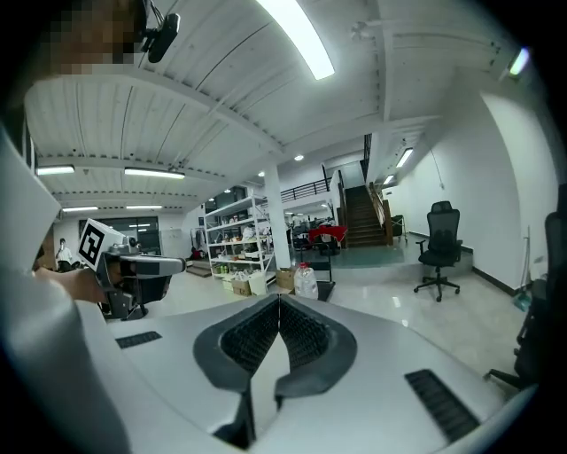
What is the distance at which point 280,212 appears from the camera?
9.307ft

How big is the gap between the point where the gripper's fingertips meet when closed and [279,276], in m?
2.623

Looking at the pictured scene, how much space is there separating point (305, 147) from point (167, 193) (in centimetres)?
447.4

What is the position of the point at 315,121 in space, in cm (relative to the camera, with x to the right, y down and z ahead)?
(62.9, -185.0, 188.7)

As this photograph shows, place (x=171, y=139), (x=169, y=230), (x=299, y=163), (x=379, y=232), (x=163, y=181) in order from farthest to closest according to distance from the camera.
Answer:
1. (x=299, y=163)
2. (x=169, y=230)
3. (x=379, y=232)
4. (x=163, y=181)
5. (x=171, y=139)

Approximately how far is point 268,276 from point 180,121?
3.202 m

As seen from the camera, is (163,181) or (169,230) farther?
(169,230)

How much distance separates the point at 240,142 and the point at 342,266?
3064 mm

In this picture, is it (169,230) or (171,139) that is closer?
(171,139)

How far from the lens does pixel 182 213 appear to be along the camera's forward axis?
17.977 feet

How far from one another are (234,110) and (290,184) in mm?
7940

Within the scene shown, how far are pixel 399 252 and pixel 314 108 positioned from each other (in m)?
3.232

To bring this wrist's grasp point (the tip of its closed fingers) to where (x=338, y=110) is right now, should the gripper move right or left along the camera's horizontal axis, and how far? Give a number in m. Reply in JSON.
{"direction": "right", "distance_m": 0.956}

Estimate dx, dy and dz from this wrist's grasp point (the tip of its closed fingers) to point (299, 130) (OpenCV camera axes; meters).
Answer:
(0.386, -1.865, 2.000)

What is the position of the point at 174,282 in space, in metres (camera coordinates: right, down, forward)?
(-3.235, 1.641, 3.373)

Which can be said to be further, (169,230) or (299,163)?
(299,163)

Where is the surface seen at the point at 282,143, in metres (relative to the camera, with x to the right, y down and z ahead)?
(0.061, -1.768, 2.452)

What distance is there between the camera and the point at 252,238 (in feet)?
8.540

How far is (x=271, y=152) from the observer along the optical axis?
273.5cm

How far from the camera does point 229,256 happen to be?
10.537 feet

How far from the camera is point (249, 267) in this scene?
134.48 inches

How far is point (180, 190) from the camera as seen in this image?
3.666 metres

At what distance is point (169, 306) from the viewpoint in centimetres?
196.2

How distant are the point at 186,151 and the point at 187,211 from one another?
428.9 cm

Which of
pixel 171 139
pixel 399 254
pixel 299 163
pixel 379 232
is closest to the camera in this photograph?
pixel 171 139

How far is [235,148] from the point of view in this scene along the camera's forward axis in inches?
93.62

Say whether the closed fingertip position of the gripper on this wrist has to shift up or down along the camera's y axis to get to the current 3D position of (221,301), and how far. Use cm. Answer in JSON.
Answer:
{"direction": "down", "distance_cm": 129.0}
